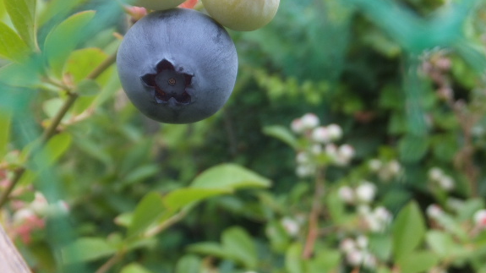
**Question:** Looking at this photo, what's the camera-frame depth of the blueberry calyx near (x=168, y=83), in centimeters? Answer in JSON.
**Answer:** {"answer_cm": 9.7}

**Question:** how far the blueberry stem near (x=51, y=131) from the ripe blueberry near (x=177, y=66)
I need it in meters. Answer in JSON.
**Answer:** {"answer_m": 0.039}

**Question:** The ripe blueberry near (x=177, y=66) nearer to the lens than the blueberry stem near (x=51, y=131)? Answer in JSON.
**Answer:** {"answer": true}

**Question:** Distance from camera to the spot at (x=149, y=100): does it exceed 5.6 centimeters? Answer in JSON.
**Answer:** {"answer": true}

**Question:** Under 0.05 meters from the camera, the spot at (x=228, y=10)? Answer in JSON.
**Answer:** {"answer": false}

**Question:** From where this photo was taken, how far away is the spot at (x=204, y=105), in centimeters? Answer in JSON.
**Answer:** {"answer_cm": 10.0}

